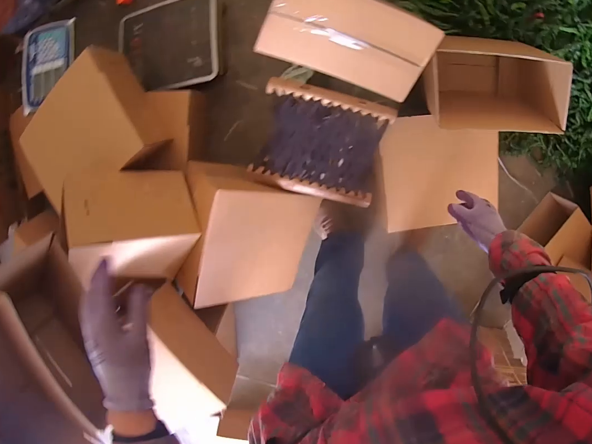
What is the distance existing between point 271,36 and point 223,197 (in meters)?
0.350

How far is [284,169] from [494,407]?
0.690 m

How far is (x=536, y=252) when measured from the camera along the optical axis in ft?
1.211

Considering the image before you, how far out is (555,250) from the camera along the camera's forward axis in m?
0.861

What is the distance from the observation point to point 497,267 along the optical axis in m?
0.400

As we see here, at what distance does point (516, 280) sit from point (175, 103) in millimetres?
845

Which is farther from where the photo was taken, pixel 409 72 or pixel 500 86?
pixel 500 86

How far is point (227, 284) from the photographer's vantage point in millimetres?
768

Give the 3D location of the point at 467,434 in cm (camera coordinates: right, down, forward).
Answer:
(11.9, 15.8, 19.0)

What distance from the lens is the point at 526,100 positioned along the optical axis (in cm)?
79.8

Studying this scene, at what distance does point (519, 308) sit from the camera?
1.125ft

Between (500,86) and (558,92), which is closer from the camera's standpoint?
(558,92)

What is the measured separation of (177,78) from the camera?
886 mm

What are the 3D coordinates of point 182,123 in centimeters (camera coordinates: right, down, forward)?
(-30.5, -25.7, 83.1)

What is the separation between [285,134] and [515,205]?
87.6 cm

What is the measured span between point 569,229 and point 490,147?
0.416m

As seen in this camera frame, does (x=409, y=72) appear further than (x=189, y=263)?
No

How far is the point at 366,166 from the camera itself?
80.3cm

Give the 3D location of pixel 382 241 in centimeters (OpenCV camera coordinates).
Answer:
(32.0, 7.1, 122.5)

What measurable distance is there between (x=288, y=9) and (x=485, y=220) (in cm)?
55.0

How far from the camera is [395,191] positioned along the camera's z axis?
861mm
